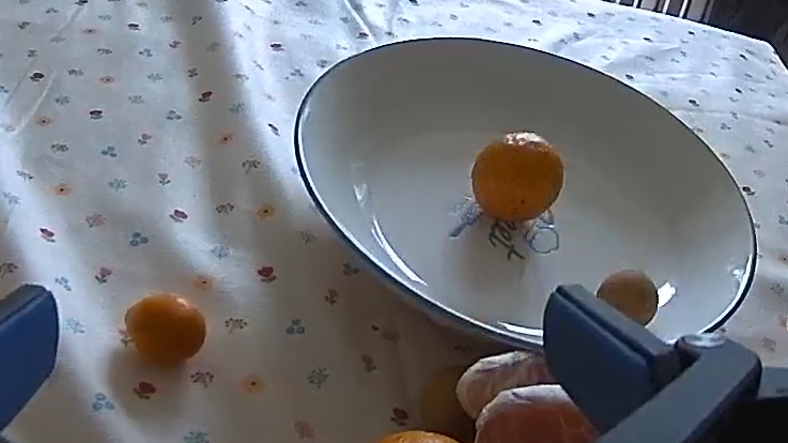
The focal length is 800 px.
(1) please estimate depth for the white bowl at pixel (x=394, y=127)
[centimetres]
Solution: about 37.4 centimetres
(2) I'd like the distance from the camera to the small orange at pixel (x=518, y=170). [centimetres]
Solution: about 32.2 centimetres
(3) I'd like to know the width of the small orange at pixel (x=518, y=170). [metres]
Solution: about 0.040 metres
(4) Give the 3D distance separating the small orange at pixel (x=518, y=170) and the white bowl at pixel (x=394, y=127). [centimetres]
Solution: about 7.2 centimetres
